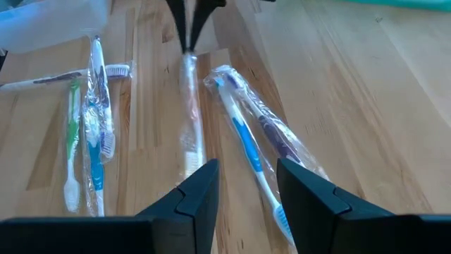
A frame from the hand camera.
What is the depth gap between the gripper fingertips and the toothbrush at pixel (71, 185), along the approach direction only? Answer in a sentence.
The toothbrush at pixel (71, 185) is 9.9 centimeters ahead.
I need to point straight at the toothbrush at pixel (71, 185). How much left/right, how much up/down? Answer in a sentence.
It needs 17.3 centimeters to the left and 8.2 centimeters down.
